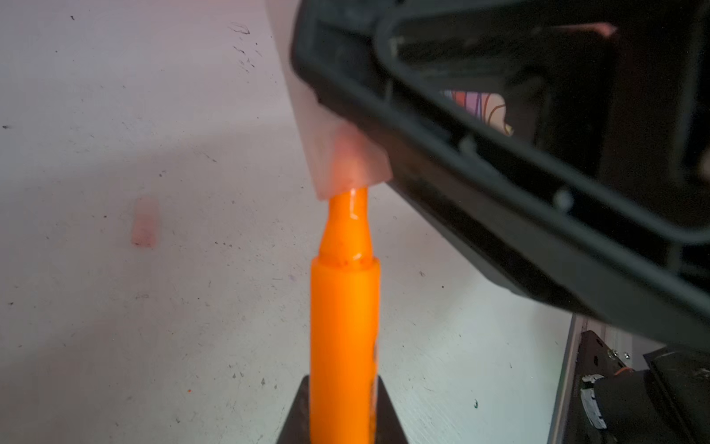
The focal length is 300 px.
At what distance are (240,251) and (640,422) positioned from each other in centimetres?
39.5

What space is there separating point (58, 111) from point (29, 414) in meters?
0.218

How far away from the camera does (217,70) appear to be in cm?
35.6

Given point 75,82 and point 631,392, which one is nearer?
point 75,82

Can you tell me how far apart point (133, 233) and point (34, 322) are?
7.3cm

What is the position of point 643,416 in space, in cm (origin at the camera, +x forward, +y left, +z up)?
(28.9, -26.6, -16.8)

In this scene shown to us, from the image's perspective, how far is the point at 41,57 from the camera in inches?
10.04

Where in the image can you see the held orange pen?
(344, 333)

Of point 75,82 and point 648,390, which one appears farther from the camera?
point 648,390

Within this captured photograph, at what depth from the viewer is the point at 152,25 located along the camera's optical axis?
1.131 ft

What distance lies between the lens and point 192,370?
0.189 m

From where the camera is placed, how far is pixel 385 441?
0.229ft

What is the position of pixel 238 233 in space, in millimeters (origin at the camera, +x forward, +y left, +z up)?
(255, 103, -10)

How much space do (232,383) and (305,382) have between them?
13.9cm

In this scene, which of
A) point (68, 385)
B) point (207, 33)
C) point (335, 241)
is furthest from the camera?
point (207, 33)

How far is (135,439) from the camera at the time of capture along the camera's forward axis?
0.160 metres

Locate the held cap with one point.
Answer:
(340, 167)

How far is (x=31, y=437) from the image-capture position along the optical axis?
0.466 feet

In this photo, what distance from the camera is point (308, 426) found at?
0.074 m
